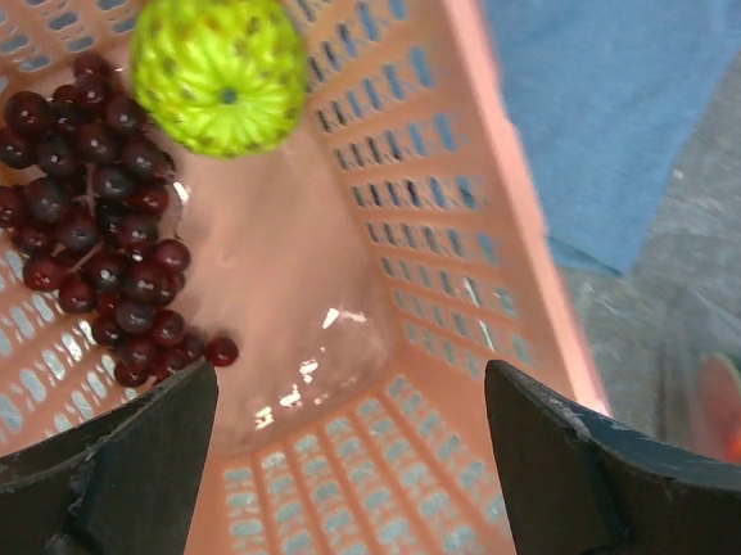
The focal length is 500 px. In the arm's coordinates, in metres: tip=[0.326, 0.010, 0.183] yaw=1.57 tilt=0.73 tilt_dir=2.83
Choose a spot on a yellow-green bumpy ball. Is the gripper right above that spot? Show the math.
Yellow-green bumpy ball: at (217, 64)
Where the gripper would land: (279, 290)
Offset right in the picture ≈ -0.031 m
Offset up in the picture ≈ 0.105 m
Picture right, in the arm's axes = (cos(yaw), sin(yaw)) = (cos(1.57), sin(1.57)) = (0.001, 1.000)
Picture up, in the arm's axes = (-sin(yaw), cos(yaw)) = (-1.000, 0.001)
Move = offset right × picture right + offset up × picture up = -0.031 × (0.001, 1.000) + 0.105 × (-1.000, 0.001) = (-0.105, -0.031) m
New position = tip + move = (0.326, 0.010) + (-0.105, -0.031) = (0.221, -0.021) m
Length of the move = √((-0.105)² + (-0.031)²) = 0.109 m
Lined up (within 0.02 m)? 0.109 ≥ 0.02, so no
